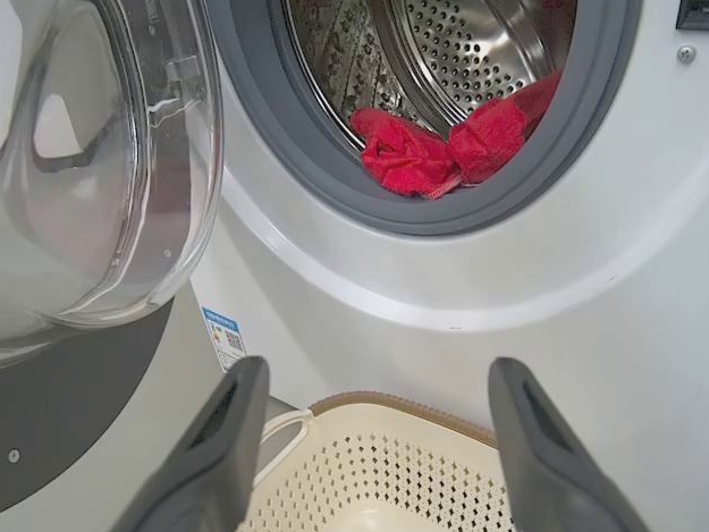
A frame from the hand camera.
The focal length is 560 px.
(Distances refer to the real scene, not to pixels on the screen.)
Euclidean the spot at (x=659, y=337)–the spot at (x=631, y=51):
0.173 metres
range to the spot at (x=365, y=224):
0.503 metres
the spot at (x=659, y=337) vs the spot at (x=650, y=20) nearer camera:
the spot at (x=650, y=20)
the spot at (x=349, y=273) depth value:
0.535 metres
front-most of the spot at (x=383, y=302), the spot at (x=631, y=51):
the spot at (x=631, y=51)
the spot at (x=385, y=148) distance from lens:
0.529 metres
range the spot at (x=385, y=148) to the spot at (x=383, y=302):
0.142 metres
